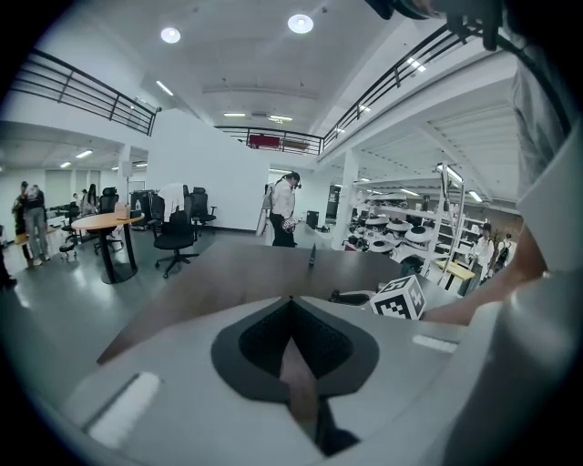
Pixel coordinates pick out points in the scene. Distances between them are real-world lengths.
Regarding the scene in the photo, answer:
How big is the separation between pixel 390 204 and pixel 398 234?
1.613ft

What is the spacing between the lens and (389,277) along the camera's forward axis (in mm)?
587

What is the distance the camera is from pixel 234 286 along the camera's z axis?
0.420m

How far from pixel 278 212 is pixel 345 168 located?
2.066 m

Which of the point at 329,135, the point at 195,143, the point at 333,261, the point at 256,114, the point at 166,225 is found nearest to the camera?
the point at 333,261

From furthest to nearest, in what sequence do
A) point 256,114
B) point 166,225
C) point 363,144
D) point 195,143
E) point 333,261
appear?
1. point 256,114
2. point 195,143
3. point 363,144
4. point 166,225
5. point 333,261

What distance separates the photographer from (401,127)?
1396 mm

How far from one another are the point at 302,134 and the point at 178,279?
5.883 metres

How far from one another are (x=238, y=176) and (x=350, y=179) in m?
2.800

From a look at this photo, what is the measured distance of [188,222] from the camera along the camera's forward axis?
1756mm

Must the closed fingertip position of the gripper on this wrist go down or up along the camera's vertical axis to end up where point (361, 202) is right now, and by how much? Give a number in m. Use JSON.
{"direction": "up", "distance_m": 0.596}

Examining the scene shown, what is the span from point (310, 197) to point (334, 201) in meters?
1.325

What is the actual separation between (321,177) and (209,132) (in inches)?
189.25

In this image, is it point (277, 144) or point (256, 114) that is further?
point (256, 114)

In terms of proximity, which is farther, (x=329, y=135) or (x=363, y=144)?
(x=329, y=135)

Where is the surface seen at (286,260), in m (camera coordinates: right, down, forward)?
(-0.019, 0.149, 0.670)

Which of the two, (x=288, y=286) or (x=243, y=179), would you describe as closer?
(x=288, y=286)

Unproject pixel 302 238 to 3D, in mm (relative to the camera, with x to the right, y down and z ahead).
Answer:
(358, 238, 3916)

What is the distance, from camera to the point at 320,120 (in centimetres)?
539.6

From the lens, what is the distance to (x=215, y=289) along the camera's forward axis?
38.4 cm

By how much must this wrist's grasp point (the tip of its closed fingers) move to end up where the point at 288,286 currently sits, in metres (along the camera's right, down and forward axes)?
(-0.015, 0.143, 0.356)

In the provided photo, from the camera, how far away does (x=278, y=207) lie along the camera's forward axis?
1909 mm

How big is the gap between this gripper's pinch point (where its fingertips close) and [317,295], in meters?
0.370

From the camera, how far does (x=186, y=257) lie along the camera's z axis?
5.713ft

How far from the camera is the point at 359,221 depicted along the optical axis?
2477 mm

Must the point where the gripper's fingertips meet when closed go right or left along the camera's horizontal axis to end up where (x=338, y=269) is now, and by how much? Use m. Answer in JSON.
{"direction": "right", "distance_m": 0.224}

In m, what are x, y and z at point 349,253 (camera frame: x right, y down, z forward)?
(0.398, 0.155, 0.881)
